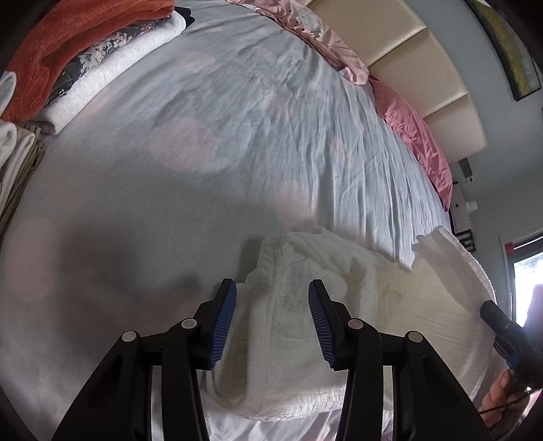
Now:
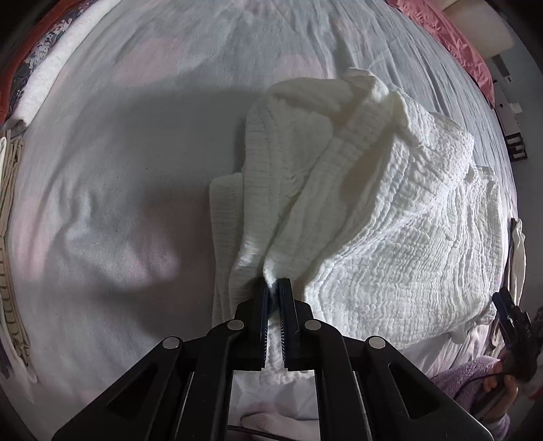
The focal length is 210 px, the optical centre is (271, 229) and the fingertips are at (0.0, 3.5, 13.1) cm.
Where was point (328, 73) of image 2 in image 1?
[312, 200]
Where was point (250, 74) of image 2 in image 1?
[258, 194]
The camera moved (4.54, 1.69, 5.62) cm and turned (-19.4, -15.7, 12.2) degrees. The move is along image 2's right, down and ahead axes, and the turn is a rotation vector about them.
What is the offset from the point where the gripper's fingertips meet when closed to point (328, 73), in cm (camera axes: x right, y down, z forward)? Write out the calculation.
Same point in image 1: (312, 200)
Lens distortion: too large to triangulate
Estimated depth: about 15.7 cm
Right of the camera: about 5.5 cm
Down from the camera: about -15.1 cm
Offset = (right, down, depth) - fingertips = (5.5, -15.1, 15.7) - (0.0, 3.5, 13.1) = (5.5, -18.6, 2.6) cm
Between the fingers? no
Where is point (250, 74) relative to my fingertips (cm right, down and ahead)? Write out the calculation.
Same point in image 1: (258, 194)
Lens distortion: too large to triangulate
Estimated depth: about 13.7 cm
Right of the camera: about -1.7 cm
Down from the camera: about -12.7 cm
Offset = (right, down, depth) - fingertips = (-1.7, -12.7, 13.7) - (0.0, 3.5, 13.1) = (-1.7, -16.2, 0.6) cm
Between the fingers? no
